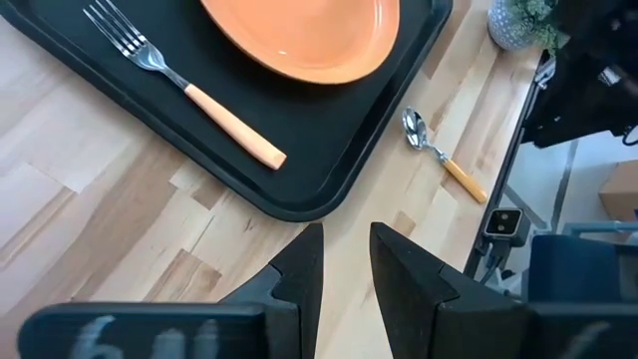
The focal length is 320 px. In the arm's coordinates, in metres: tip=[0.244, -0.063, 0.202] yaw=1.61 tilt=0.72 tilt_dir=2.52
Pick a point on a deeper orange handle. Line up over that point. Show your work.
Deeper orange handle: at (464, 179)
Going straight down, the gripper lands at: (222, 245)
Gap right in the picture ≈ 0.323 m
Gap up in the picture ≈ 0.090 m
Picture right, in the arm's axes = (cos(yaw), sin(yaw)) = (cos(1.61), sin(1.61)) = (-0.039, 0.999)
Picture up, in the arm's axes = (-sin(yaw), cos(yaw)) = (-0.999, -0.039)
Move = gap right × picture right + gap up × picture up = 0.323 × (-0.039, 0.999) + 0.090 × (-0.999, -0.039) = (-0.103, 0.319) m
Goal = tip + move = (0.244, -0.063) + (-0.103, 0.319) = (0.141, 0.256) m
Distance to move = √((-0.103)² + 0.319²) = 0.335 m
Already lined up (within 0.02 m)? 0.335 ≥ 0.02, so no
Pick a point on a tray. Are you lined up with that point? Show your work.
Tray: at (322, 121)
Going straight down, the gripper lands at: (222, 245)
Gap right in the picture ≈ 0.100 m
Gap up in the picture ≈ 0.136 m
Picture right, in the arm's axes = (cos(yaw), sin(yaw)) = (cos(1.61), sin(1.61)) = (-0.039, 0.999)
Picture up, in the arm's axes = (-sin(yaw), cos(yaw)) = (-0.999, -0.039)
Move = gap right × picture right + gap up × picture up = 0.100 × (-0.039, 0.999) + 0.136 × (-0.999, -0.039) = (-0.140, 0.095) m
Goal = tip + move = (0.244, -0.063) + (-0.140, 0.095) = (0.104, 0.032) m
Distance to move = √((-0.140)² + 0.095²) = 0.169 m
Lined up (within 0.02 m)? 0.169 ≥ 0.02, so no
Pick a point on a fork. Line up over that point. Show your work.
Fork: at (105, 15)
Going straight down, the gripper lands at: (222, 245)
Gap right in the picture ≈ -0.113 m
Gap up in the picture ≈ 0.194 m
Picture right, in the arm's axes = (cos(yaw), sin(yaw)) = (cos(1.61), sin(1.61)) = (-0.039, 0.999)
Picture up, in the arm's axes = (-sin(yaw), cos(yaw)) = (-0.999, -0.039)
Move = gap right × picture right + gap up × picture up = -0.113 × (-0.039, 0.999) + 0.194 × (-0.999, -0.039) = (-0.189, -0.120) m
Goal = tip + move = (0.244, -0.063) + (-0.189, -0.120) = (0.055, -0.183) m
Distance to move = √((-0.189)² + (-0.120)²) = 0.224 m
Already lined up (within 0.02 m)? 0.224 ≥ 0.02, so no
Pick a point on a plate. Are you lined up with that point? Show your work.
Plate: at (322, 40)
Going straight down, the gripper lands at: (222, 245)
Gap right in the picture ≈ 0.097 m
Gap up in the picture ≈ 0.232 m
Picture right, in the arm's axes = (cos(yaw), sin(yaw)) = (cos(1.61), sin(1.61)) = (-0.039, 0.999)
Picture up, in the arm's axes = (-sin(yaw), cos(yaw)) = (-0.999, -0.039)
Move = gap right × picture right + gap up × picture up = 0.097 × (-0.039, 0.999) + 0.232 × (-0.999, -0.039) = (-0.236, 0.088) m
Goal = tip + move = (0.244, -0.063) + (-0.236, 0.088) = (0.008, 0.025) m
Distance to move = √((-0.236)² + 0.088²) = 0.252 m
Lined up (within 0.02 m)? 0.252 ≥ 0.02, so no
